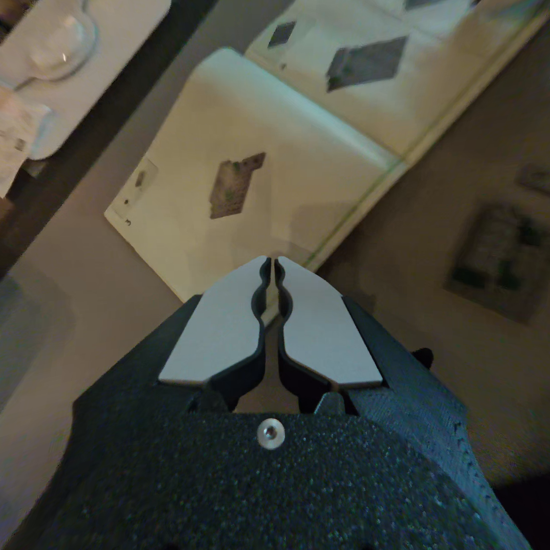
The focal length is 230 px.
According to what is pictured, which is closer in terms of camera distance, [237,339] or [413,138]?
[237,339]

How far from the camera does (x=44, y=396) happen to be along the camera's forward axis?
0.631 ft

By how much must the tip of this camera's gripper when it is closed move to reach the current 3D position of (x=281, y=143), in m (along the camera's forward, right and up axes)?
(0.010, 0.006, 0.078)

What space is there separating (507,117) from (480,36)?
7.0 centimetres

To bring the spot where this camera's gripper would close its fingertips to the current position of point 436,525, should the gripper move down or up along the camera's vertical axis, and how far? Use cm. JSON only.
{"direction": "down", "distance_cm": 5.1}

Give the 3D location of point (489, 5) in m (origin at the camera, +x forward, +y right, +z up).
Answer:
(0.174, 0.161, 0.203)

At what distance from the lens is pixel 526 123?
0.16 meters

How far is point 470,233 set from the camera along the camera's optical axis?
158 mm

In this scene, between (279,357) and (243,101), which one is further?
(243,101)

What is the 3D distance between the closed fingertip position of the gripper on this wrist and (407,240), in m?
0.10

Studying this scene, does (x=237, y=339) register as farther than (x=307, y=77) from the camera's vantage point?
No

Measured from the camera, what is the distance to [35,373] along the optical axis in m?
0.20

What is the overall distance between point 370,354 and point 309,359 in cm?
2.0

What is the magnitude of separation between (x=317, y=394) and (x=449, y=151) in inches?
7.80

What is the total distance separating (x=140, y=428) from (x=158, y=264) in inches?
6.22

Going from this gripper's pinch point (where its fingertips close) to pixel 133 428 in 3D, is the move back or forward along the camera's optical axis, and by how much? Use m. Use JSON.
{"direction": "back", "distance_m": 0.091}

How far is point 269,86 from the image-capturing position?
0.18 meters

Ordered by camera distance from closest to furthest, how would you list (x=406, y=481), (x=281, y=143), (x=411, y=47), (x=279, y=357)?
1. (x=406, y=481)
2. (x=279, y=357)
3. (x=281, y=143)
4. (x=411, y=47)

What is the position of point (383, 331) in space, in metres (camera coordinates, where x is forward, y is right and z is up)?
(0.080, 0.038, -0.020)

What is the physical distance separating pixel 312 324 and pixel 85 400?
19.5 centimetres

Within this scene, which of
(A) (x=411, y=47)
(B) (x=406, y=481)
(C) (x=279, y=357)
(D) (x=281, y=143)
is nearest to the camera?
(B) (x=406, y=481)

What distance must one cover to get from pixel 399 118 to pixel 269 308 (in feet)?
0.57

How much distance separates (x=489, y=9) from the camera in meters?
0.17

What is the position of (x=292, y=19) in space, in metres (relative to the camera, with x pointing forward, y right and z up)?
(0.206, 0.015, 0.227)

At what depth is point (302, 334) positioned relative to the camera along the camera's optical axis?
0.256 feet

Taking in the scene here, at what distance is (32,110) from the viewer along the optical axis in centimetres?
22.6

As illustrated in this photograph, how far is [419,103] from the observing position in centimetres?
17.4
